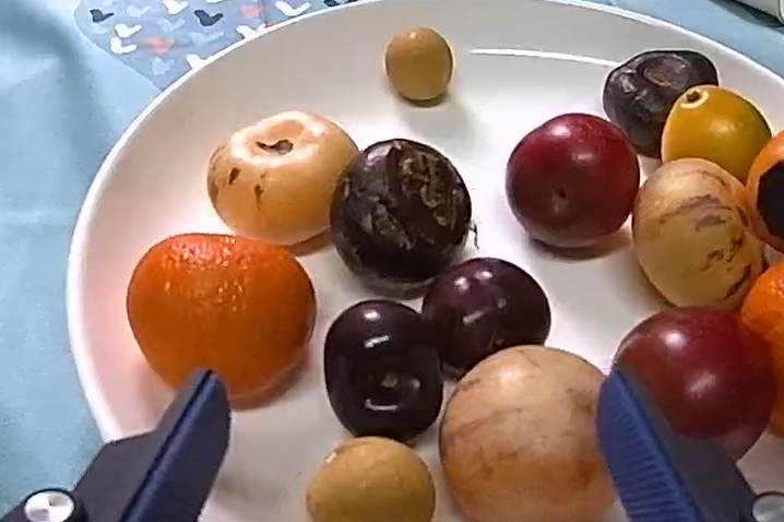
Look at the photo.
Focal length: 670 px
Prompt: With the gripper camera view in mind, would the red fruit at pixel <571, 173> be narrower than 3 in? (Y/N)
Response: Y

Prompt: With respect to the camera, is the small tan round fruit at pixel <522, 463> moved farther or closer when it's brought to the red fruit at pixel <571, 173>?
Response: farther

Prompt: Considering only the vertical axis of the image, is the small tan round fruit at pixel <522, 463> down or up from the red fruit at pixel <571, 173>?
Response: down

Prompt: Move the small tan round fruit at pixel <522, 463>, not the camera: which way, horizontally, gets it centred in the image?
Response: left

